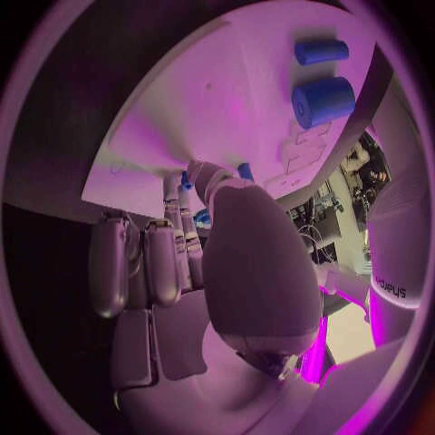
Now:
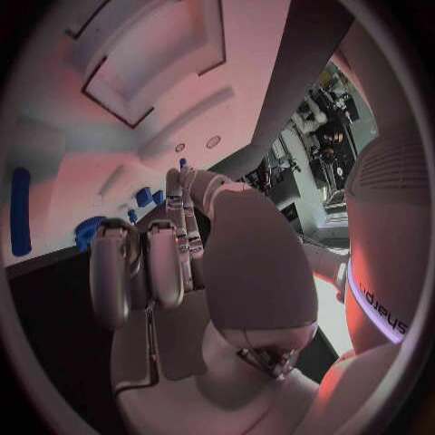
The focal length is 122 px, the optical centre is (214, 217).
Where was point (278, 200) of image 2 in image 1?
[320, 238]
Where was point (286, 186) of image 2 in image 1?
[328, 224]
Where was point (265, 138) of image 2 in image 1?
[319, 178]
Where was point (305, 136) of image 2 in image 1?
[349, 175]
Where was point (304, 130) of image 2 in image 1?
[348, 169]
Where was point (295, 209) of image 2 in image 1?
[335, 250]
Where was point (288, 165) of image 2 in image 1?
[331, 203]
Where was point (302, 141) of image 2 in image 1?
[345, 180]
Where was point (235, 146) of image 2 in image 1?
[301, 185]
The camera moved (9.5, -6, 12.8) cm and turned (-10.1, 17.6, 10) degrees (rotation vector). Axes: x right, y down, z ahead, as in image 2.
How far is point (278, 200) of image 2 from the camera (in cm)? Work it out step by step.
In image 1: (320, 238)
Lens distortion: too large to triangulate
Depth by eye ≈ 140.1 cm
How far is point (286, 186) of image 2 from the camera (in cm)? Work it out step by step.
In image 1: (328, 224)
Lens distortion: too large to triangulate
Depth by eye ≈ 134.7 cm
